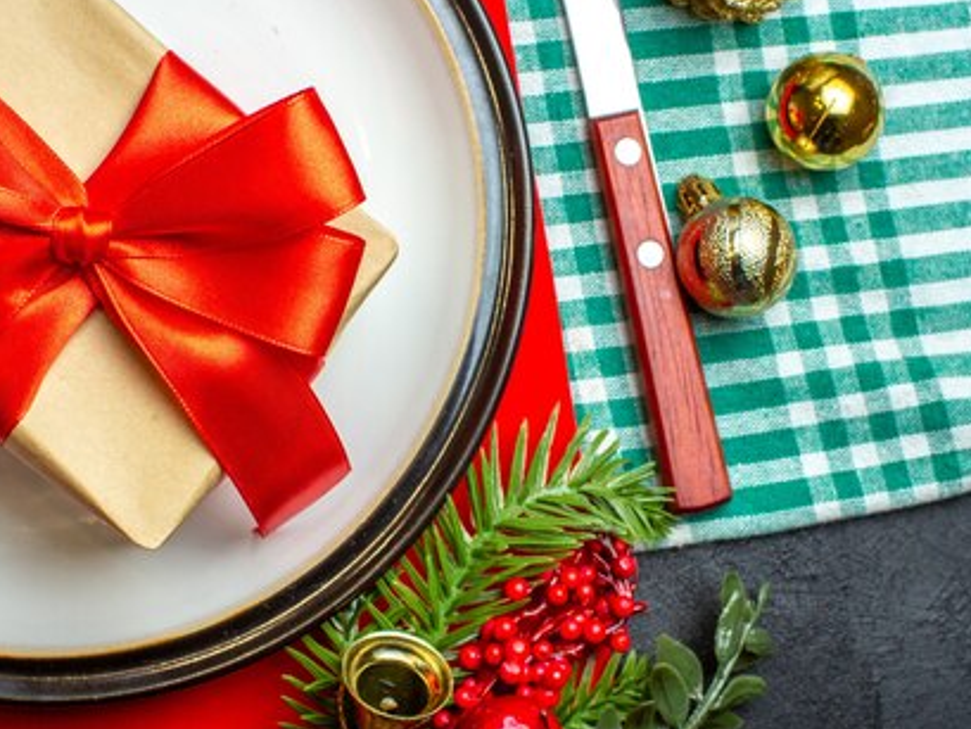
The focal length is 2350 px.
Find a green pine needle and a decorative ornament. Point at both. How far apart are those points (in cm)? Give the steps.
Green pine needle: at (480, 556), depth ≈ 62.8 cm
Decorative ornament: at (518, 661), depth ≈ 62.5 cm
Offset across the image ≈ 2.9 cm
Depth offset = 62.8 - 62.5 = 0.3 cm
Total distance = √(offset across the image² + depth offset²) = √(2.9² + 0.3²) = 2.9 cm
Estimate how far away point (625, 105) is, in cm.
65.4
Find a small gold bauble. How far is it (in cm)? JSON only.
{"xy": [732, 250], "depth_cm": 63.8}
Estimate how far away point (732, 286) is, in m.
0.642
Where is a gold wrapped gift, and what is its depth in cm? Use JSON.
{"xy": [81, 122], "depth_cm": 55.4}
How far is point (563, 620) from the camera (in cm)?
63.6
